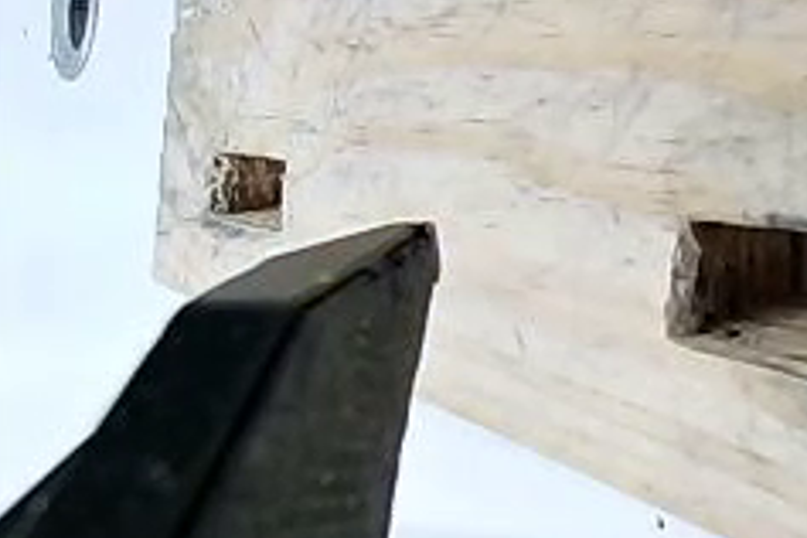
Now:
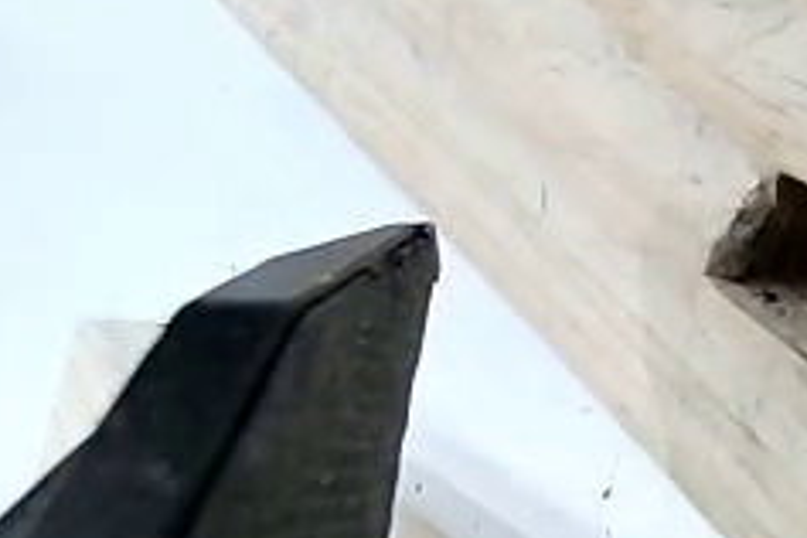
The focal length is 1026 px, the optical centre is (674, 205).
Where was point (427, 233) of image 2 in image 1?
on the gripper
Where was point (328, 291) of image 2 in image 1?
on the gripper
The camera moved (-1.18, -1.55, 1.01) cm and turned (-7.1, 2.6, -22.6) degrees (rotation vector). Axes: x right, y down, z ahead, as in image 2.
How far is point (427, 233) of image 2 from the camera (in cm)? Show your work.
Same point in image 1: it moves with the camera, so can't triangulate
Depth: about 9.6 cm
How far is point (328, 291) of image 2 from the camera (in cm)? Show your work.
Same point in image 1: it moves with the camera, so can't triangulate
Depth: about 7.8 cm
